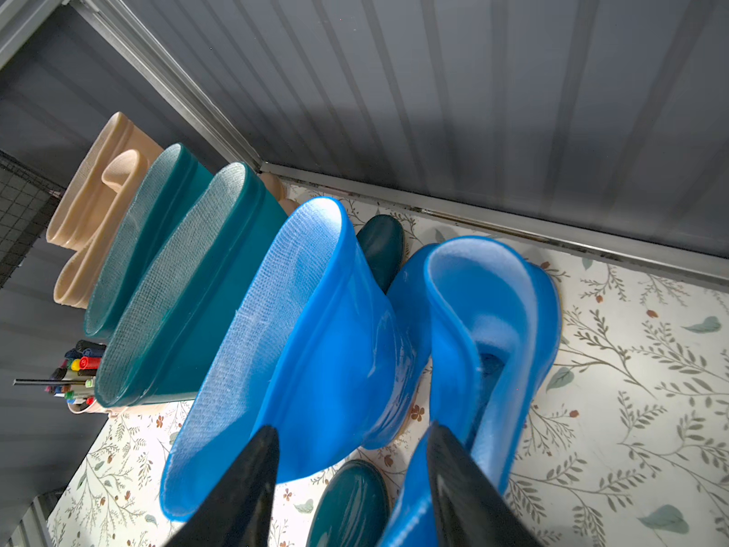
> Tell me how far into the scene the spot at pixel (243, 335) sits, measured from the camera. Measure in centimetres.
16.6 centimeters
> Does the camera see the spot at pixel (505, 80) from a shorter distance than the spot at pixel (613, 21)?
no
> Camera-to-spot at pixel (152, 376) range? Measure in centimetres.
18.8 centimeters
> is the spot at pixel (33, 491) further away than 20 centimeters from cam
yes
